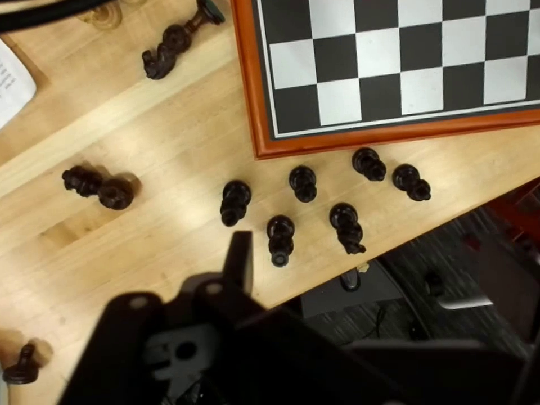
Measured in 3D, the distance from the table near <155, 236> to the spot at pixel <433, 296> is 132 cm.
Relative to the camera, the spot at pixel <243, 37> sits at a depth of 38 cm.
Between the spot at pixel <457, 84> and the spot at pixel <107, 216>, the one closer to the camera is the spot at pixel <457, 84>.
